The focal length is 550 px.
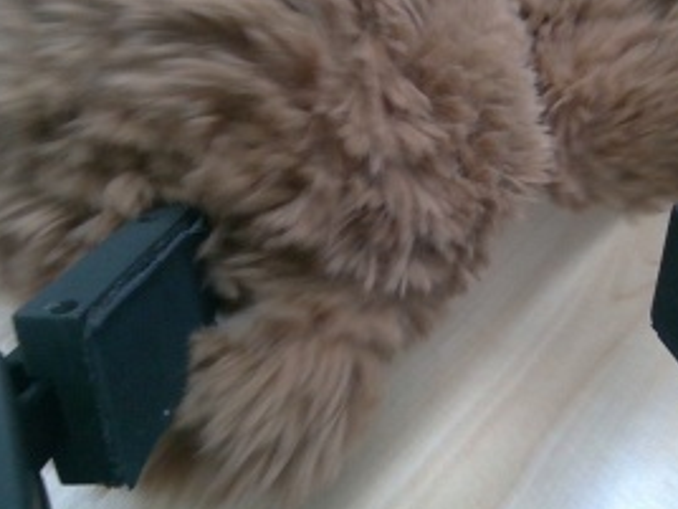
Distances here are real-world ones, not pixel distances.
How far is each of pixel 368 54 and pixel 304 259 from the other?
0.04 meters

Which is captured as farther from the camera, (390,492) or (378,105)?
(390,492)

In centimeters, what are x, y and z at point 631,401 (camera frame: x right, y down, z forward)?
(10.5, 5.3, 18.8)

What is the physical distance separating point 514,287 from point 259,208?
13.3cm

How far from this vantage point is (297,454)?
109 millimetres

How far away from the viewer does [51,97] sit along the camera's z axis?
0.315 ft

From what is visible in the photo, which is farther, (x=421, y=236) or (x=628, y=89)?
(x=628, y=89)

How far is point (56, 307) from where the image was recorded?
7.4 centimetres

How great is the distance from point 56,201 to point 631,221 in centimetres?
22.0

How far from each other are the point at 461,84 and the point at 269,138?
0.128ft

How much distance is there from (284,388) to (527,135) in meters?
0.07

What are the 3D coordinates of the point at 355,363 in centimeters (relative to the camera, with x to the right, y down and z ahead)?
(0.4, 2.1, 11.0)

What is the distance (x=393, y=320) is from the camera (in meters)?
0.11

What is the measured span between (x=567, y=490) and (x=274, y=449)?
11.3 centimetres

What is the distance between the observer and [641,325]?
204mm

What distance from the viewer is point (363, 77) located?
0.10 m

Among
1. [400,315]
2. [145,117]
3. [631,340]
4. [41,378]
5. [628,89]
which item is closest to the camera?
[41,378]

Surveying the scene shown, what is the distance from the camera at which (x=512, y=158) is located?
0.373 ft

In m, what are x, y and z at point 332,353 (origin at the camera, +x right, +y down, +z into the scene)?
(-0.001, 0.019, 0.105)

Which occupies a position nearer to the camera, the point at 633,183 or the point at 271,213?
the point at 271,213

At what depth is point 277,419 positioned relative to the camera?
103 millimetres

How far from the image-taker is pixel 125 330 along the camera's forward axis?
0.253 ft

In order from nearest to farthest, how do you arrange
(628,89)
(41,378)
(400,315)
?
1. (41,378)
2. (400,315)
3. (628,89)
